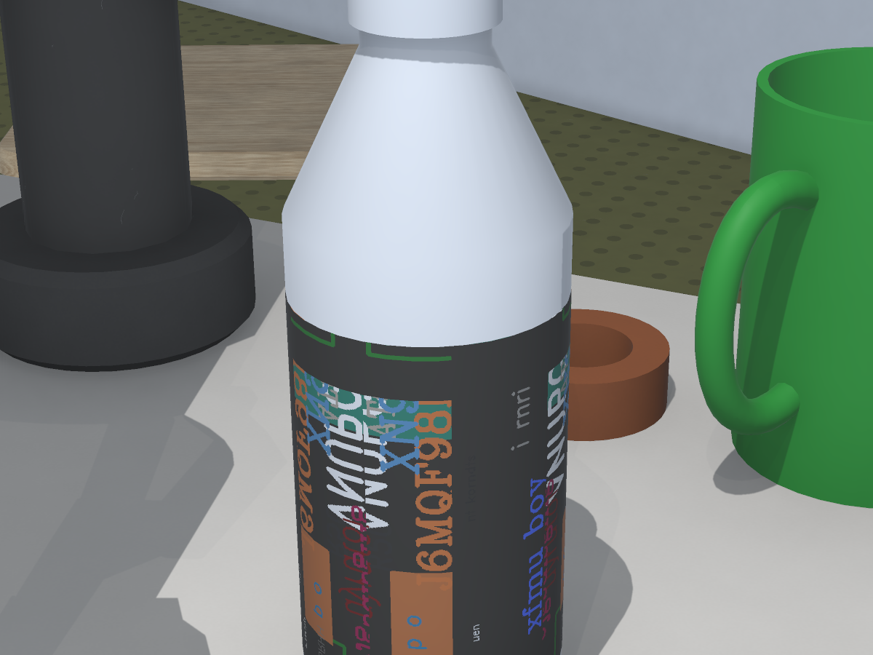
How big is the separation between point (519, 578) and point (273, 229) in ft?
1.10

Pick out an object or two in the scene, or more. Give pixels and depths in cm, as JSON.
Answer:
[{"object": "mug", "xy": [799, 283], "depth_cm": 45.5}]

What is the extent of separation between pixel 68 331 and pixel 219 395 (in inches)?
2.11

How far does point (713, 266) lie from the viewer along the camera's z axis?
430mm

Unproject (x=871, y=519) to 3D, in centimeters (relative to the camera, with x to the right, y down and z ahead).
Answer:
(11.9, 5.3, 46.4)

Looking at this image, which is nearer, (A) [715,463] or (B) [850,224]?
(B) [850,224]

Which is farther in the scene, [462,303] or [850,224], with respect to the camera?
[850,224]

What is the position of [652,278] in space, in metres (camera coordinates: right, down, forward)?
(0.329, -0.075, 2.578)

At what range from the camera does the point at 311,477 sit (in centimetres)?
35.2

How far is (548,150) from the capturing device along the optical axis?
313.4cm

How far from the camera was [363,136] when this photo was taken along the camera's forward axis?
323mm

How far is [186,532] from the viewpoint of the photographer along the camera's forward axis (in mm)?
461

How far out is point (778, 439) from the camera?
47.7cm

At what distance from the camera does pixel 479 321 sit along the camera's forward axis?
0.33m

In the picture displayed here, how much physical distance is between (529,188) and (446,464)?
5.7cm

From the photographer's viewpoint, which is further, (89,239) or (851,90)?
(89,239)

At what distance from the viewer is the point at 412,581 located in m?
0.35
